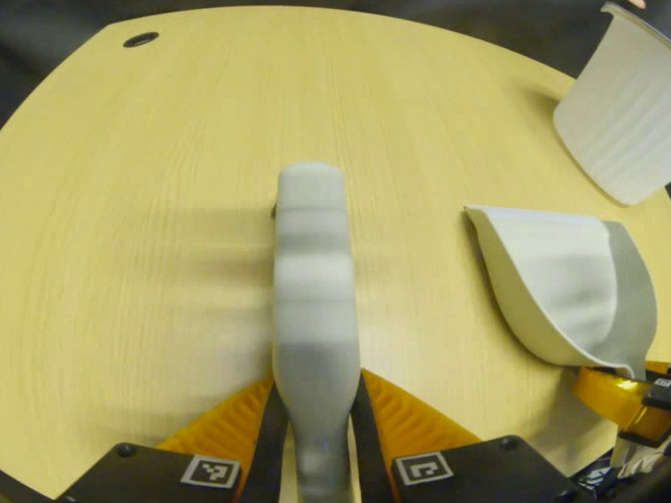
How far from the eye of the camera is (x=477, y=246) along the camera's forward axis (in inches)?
8.58

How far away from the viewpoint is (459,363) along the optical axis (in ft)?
0.588

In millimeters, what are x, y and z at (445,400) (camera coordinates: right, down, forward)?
(70, 106, 167)

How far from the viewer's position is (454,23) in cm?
42.5

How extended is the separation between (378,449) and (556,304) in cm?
20.1

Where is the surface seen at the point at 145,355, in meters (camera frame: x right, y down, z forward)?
(-0.110, 0.072, 0.151)

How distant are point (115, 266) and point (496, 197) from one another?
0.299m

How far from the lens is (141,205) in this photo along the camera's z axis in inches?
7.44

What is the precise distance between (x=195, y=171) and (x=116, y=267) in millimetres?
97

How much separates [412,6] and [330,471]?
0.695 m

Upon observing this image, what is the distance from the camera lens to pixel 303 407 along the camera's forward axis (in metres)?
0.106

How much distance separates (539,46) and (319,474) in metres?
0.840

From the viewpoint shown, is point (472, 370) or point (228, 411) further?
point (472, 370)

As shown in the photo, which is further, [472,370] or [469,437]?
[472,370]

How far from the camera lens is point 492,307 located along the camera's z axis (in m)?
0.199

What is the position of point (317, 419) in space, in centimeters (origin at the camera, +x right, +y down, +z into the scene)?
(-0.6, 7.3, 10.4)

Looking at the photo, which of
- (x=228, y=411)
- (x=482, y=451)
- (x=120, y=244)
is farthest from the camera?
(x=120, y=244)

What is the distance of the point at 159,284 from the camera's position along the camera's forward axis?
6.70 inches

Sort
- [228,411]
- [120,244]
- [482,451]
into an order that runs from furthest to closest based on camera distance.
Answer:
[120,244] → [228,411] → [482,451]

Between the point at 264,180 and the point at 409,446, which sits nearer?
the point at 409,446

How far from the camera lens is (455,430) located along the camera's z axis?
0.291 feet

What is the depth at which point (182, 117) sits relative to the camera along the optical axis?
22.6 centimetres

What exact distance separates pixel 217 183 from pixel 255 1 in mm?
487
